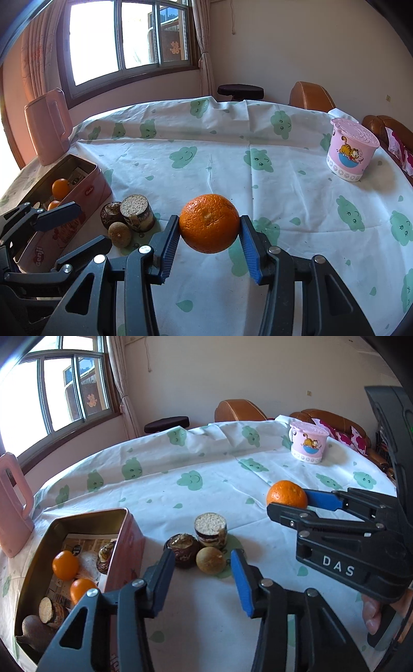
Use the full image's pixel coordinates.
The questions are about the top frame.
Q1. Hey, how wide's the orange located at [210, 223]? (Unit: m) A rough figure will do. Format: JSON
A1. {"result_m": 0.04}

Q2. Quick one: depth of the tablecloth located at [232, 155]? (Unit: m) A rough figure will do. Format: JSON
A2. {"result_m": 0.26}

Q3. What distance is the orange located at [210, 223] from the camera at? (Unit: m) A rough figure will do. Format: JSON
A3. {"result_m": 0.10}

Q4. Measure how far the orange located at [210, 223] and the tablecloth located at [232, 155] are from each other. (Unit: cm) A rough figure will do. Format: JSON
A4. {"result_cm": 17}

